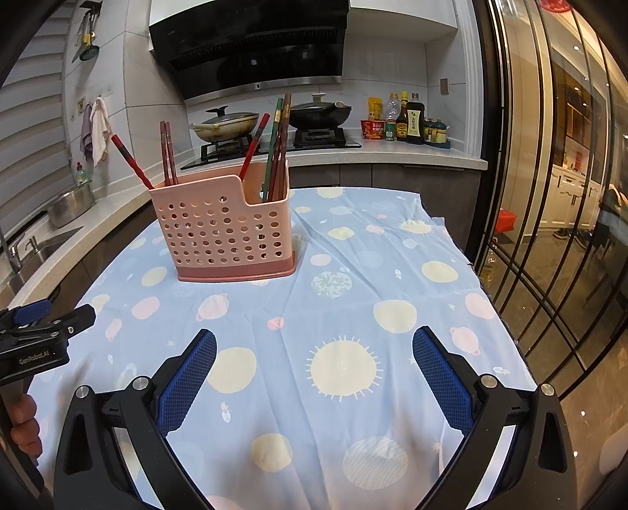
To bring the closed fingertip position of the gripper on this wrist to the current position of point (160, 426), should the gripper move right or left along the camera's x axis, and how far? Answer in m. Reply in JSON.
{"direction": "left", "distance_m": 0.047}

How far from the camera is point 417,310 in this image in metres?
0.26

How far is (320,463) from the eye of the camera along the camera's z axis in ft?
0.45

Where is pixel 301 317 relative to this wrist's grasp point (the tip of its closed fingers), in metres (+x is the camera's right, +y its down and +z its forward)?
(-0.016, 0.023, 0.138)

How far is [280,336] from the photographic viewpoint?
9.69 inches

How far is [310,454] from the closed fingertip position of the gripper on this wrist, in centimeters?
11.0

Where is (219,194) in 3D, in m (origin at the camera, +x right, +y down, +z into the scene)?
(-0.111, -0.081, 0.260)

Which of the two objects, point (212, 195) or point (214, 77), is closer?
point (212, 195)

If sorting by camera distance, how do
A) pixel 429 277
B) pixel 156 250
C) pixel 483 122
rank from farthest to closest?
pixel 483 122 → pixel 156 250 → pixel 429 277

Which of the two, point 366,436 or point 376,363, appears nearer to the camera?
point 366,436

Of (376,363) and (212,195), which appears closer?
(376,363)

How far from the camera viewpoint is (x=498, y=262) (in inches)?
35.38

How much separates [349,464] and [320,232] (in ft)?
1.17

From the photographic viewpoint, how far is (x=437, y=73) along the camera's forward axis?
0.91 metres

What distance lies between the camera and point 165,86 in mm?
826

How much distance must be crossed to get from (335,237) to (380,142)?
842mm

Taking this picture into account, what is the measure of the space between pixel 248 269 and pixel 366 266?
0.536ft

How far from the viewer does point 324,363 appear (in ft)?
0.71

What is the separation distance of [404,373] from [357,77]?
1.45 metres

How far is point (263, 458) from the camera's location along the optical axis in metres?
0.14

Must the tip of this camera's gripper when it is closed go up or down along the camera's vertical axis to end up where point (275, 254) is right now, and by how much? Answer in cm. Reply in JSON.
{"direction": "up", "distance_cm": 5.0}

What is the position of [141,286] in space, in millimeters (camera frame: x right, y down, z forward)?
(-283, 37, 320)

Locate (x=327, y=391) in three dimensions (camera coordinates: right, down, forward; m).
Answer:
(0.011, 0.112, 0.193)

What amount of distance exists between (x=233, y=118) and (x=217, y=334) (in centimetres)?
98.9

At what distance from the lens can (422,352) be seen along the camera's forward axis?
8.9 cm

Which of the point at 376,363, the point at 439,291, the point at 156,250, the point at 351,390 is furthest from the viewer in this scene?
the point at 156,250

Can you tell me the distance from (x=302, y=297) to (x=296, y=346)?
7.2 centimetres
